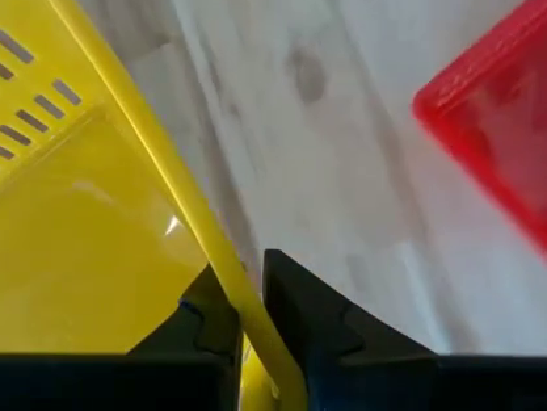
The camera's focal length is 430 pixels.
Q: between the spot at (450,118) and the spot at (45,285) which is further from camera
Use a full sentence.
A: Between the spot at (450,118) and the spot at (45,285), the more distant from the lens is the spot at (450,118).
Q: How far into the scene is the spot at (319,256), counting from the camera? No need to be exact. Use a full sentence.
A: As far as I can tell, the spot at (319,256) is 26 cm from the camera.
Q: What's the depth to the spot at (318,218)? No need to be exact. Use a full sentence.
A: The photo places the spot at (318,218) at a depth of 26 cm.
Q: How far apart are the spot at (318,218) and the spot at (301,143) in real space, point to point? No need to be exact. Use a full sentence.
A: The straight-line distance between the spot at (318,218) and the spot at (301,143) is 5 cm.
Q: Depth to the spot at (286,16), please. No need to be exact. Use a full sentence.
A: From the lens, the spot at (286,16) is about 25 cm away.
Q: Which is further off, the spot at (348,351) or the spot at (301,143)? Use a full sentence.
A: Checking the spot at (348,351) against the spot at (301,143), the farther from the camera turns out to be the spot at (301,143).
